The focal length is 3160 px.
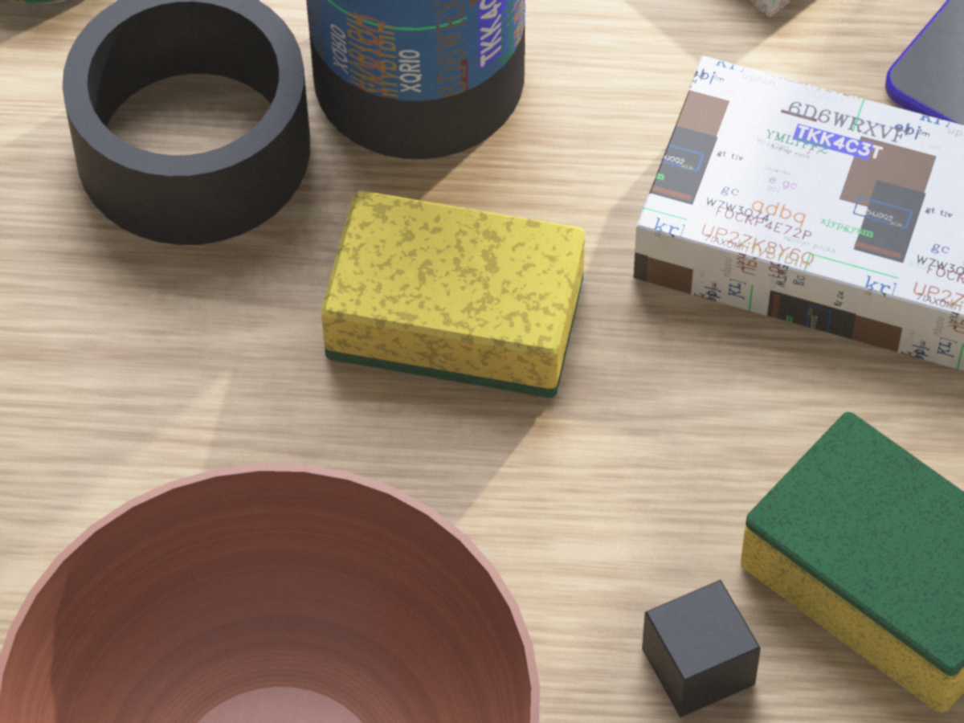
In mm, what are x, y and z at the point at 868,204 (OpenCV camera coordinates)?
(150, -61, 1226)

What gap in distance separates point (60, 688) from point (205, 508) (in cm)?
8.2

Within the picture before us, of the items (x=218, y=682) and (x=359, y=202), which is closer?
(x=218, y=682)

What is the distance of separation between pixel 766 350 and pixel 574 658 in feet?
0.506

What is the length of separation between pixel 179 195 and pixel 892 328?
0.282 meters

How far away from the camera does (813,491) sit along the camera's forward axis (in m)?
1.159

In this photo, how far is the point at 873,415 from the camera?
4.001 ft

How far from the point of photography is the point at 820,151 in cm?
124.0

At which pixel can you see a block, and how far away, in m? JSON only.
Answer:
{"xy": [700, 648], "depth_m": 1.132}

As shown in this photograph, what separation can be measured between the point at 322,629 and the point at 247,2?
26.9 centimetres

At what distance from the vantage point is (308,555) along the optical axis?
1.150 m

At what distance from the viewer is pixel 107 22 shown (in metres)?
1.263

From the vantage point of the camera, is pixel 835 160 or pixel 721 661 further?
pixel 835 160

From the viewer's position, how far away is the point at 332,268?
121.9 centimetres

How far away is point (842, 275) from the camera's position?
1.209 meters

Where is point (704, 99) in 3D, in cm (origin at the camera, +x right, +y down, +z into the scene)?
(8.8, -10.4, 125.4)

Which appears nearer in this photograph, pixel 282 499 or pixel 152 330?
pixel 282 499

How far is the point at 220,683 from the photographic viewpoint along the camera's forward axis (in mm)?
1155
